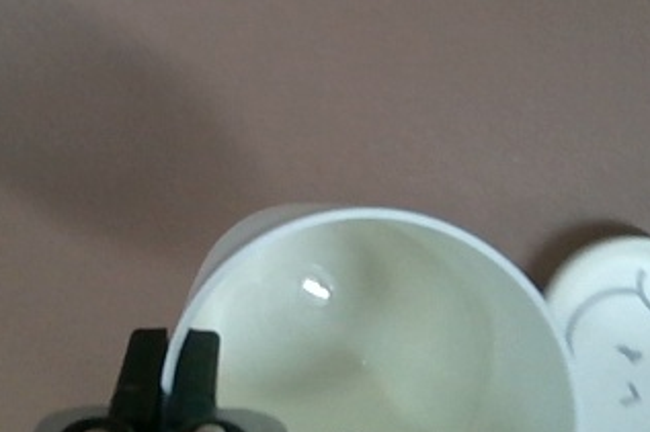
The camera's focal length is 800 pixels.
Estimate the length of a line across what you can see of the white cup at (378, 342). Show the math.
True size ≈ 7.3 cm
Edges: (196, 286), (577, 405)
Apparent size = √((577 − 196)² + (405 − 286)²) = 399 px
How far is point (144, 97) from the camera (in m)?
0.310
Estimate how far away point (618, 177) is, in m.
0.305
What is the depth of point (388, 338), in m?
0.198
